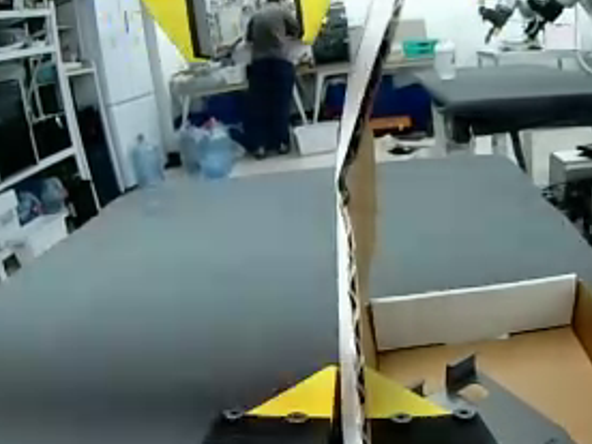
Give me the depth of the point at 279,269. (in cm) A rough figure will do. About 43 centimeters.
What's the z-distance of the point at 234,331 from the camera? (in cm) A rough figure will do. Looks like 34 centimeters.
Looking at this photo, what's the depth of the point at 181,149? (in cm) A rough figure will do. Estimated at 428 centimeters.
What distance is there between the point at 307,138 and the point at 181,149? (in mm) ~1237 millimeters
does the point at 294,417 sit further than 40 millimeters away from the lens Yes
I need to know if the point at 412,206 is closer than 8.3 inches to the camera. No
